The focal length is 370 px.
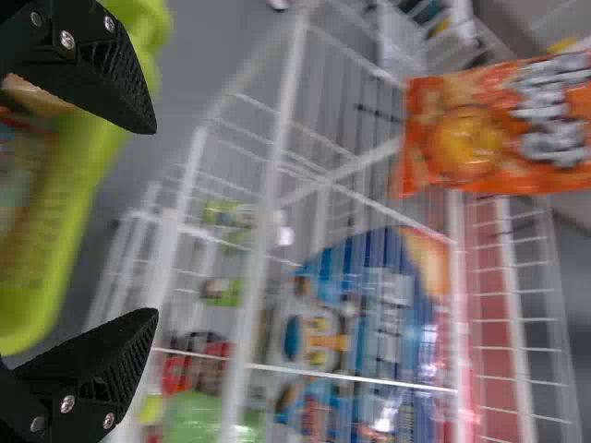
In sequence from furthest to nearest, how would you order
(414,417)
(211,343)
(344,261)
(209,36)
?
1. (209,36)
2. (211,343)
3. (344,261)
4. (414,417)

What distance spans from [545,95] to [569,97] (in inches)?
0.73

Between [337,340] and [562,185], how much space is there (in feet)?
0.91

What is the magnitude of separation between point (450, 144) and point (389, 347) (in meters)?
0.22

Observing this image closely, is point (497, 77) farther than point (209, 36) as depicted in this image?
No

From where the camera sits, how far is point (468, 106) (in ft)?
1.21

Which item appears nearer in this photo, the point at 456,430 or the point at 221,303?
the point at 456,430

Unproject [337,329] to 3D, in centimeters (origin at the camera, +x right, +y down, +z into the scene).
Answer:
(4.4, 12.9, 42.5)

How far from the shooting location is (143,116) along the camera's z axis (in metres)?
0.14

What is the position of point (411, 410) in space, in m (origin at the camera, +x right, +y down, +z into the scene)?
(0.111, 0.190, 0.358)

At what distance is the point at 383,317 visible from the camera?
40.3cm

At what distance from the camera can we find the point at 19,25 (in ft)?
0.30

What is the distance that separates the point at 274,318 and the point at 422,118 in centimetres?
30.4

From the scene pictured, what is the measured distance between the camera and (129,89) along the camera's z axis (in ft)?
0.43

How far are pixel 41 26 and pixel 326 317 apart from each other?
0.39 metres

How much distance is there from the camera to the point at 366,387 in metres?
0.38

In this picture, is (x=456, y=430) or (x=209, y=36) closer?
(x=456, y=430)

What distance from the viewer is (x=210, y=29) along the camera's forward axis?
1.51 meters

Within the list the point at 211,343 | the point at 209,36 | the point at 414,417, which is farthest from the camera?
the point at 209,36

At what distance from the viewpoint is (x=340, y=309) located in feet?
1.41

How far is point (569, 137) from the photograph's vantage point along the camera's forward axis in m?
0.32

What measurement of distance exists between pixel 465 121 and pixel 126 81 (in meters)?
0.34

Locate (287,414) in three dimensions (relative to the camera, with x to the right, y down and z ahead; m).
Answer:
(-0.013, 0.221, 0.407)
